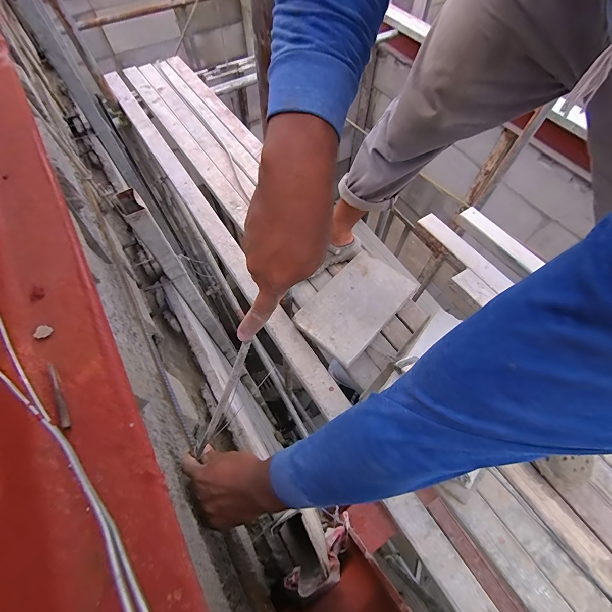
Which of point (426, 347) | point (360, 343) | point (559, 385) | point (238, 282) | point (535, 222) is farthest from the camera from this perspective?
point (535, 222)

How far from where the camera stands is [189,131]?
137.3cm

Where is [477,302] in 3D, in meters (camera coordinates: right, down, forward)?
(0.564, -0.011, 0.997)

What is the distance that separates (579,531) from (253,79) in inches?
90.51

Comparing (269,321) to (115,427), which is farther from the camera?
(269,321)

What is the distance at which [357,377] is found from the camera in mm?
870

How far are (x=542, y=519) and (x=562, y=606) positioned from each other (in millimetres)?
147

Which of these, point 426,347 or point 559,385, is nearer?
point 559,385

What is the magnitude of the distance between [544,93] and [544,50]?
0.080 m

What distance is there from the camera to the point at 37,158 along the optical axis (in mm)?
282

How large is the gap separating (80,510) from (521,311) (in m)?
0.265

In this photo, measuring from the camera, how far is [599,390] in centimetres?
15.2

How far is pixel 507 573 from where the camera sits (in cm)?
64.2

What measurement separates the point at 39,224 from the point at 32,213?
0.63 inches

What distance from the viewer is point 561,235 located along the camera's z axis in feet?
6.066

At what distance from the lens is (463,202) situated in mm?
2409

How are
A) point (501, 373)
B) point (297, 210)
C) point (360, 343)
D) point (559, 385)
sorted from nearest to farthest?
point (559, 385), point (501, 373), point (297, 210), point (360, 343)

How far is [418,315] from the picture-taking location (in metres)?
0.941

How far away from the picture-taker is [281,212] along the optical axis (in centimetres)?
25.0

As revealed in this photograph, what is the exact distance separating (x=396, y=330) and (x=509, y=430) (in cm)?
75.1

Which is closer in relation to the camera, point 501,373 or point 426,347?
point 501,373

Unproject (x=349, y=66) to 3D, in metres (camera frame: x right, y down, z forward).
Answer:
(0.033, -0.184, 0.234)

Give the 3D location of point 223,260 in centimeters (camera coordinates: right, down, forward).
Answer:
(-28.5, -15.7, 105.4)
